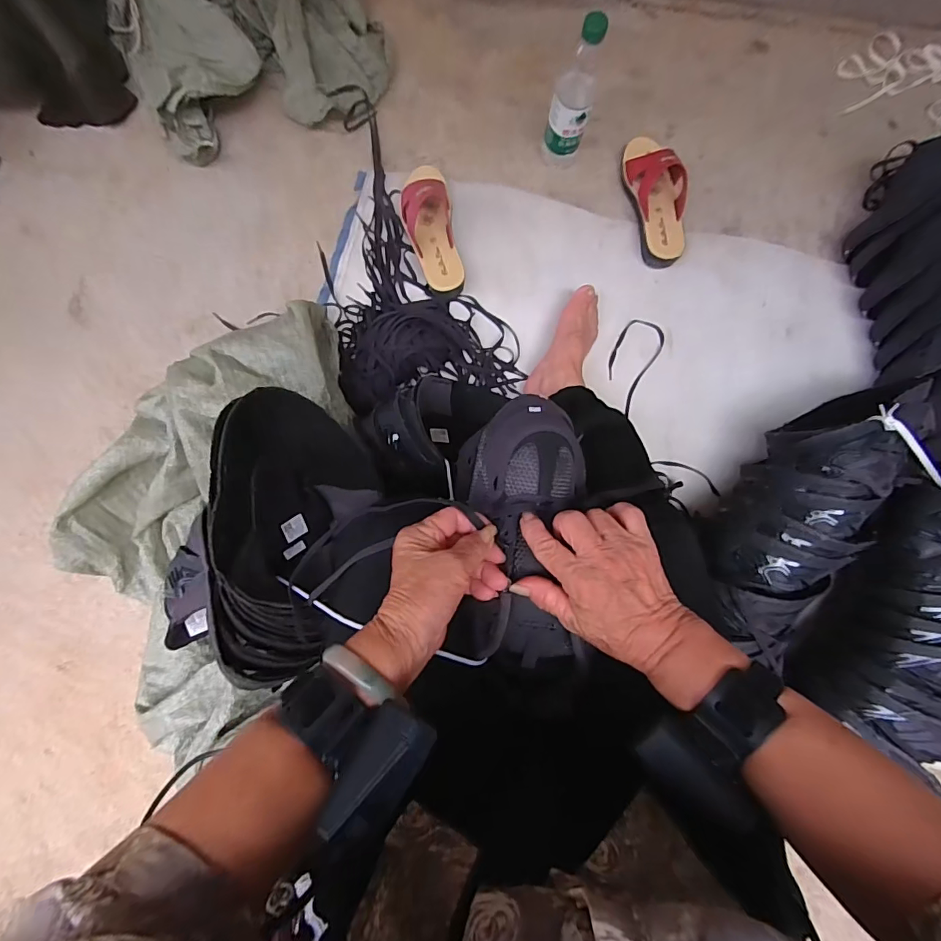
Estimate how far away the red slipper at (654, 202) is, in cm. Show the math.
Edges: (653, 140), (653, 267)
Physical span across the view ≈ 21.7 cm
Span in pixels = 267 - 140 = 127 px
Focal length ≈ 480 px
Distance from the camera = focal length × physical span / span in pixels = 480 × 21.7 / 127 = 82.0 cm
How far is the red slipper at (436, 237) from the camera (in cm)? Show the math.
Edges: (418, 167), (443, 293)
Physical span across the view ≈ 21.2 cm
Span in pixels = √((443 - 418)² + (293 - 167)²) = 128 px
Distance from the camera = focal length × physical span / span in pixels = 480 × 21.2 / 128 = 79.5 cm
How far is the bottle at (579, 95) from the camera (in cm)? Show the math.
Edges: (595, 10), (557, 160)
Physical span across the view ≈ 23.8 cm
Span in pixels = √((595 - 557)² + (160 - 10)²) = 155 px
Distance from the camera = focal length × physical span / span in pixels = 480 × 23.8 / 155 = 73.7 cm
